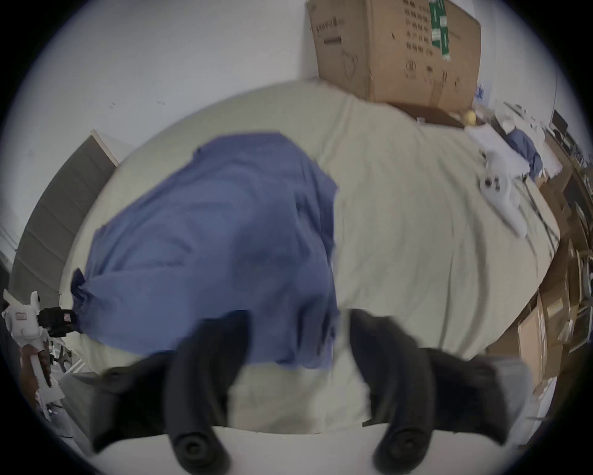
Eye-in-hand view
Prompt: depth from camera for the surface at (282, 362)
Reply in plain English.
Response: Roughly 13.5 cm.

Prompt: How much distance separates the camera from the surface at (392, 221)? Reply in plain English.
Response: 18.8 cm or so.

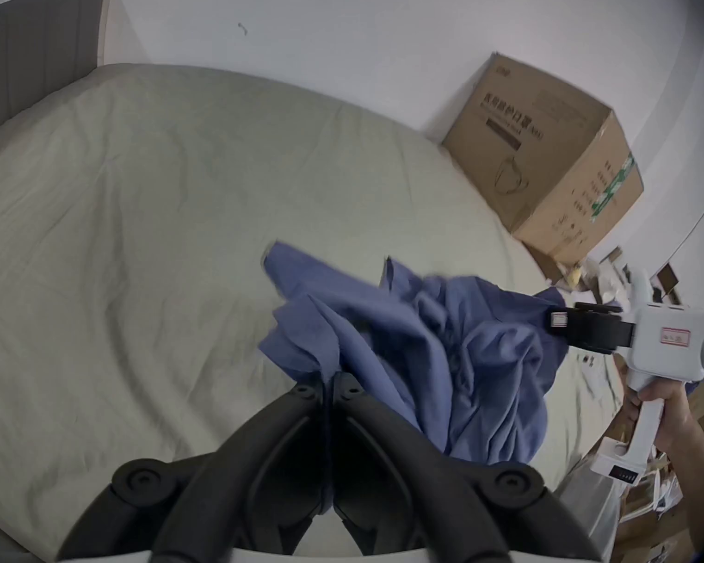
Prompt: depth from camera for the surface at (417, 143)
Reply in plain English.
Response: Roughly 83.4 cm.

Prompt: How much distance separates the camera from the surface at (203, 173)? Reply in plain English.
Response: 31.1 cm or so.

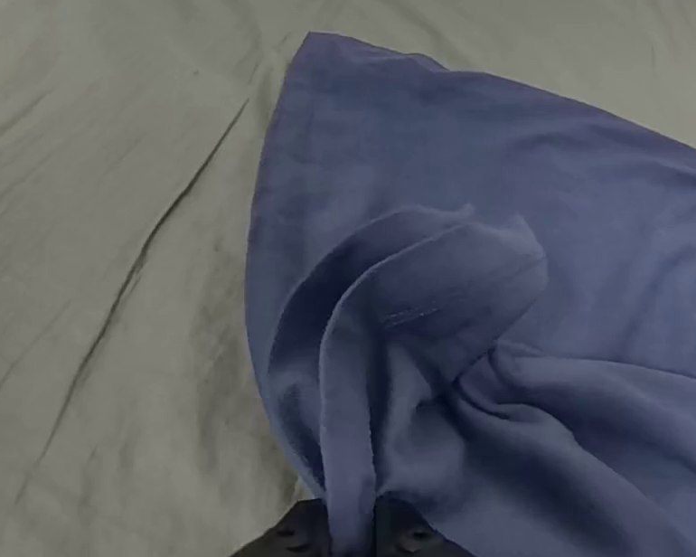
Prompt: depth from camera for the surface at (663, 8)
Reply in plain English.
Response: Roughly 54.1 cm.

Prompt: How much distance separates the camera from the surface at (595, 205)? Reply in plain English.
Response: 26.8 cm or so.

